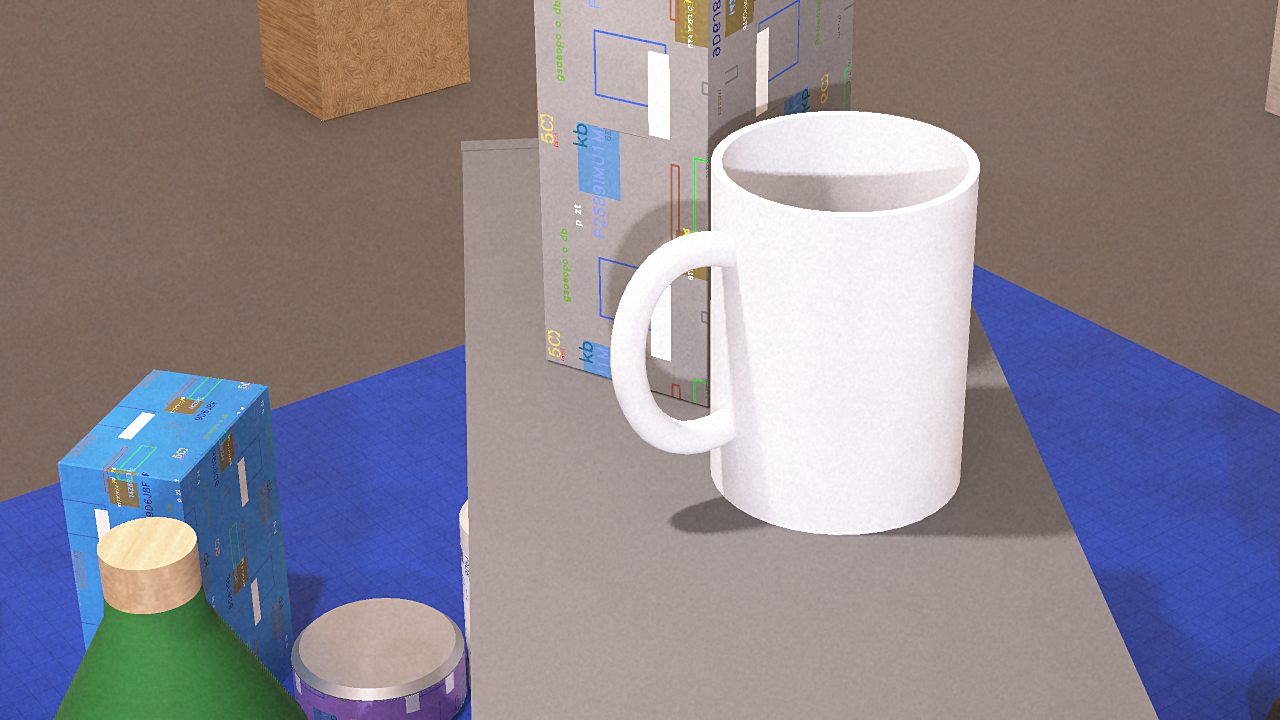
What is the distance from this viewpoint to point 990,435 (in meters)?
0.727

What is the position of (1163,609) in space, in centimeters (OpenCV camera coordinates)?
(27.5, 13.1, 121.3)

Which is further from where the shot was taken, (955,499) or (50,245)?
(50,245)

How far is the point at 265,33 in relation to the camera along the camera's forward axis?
3805 millimetres

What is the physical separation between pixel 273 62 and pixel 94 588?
283.1 centimetres

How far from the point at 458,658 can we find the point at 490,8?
3183 mm

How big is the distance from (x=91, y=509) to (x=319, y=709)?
153mm

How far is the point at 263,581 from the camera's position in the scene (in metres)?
1.126

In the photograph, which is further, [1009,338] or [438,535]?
[1009,338]

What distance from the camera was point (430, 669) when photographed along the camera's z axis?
111.4cm

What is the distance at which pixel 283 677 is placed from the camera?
45.87 inches

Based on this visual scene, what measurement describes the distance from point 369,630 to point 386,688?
0.050 meters

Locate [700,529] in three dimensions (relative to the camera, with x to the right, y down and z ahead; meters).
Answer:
(0.018, 0.050, 0.680)

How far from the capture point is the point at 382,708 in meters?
1.102

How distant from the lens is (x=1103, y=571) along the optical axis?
4.087ft

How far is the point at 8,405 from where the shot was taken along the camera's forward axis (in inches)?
114.64

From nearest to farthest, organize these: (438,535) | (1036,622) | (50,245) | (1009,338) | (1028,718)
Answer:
(1028,718) < (1036,622) < (438,535) < (1009,338) < (50,245)
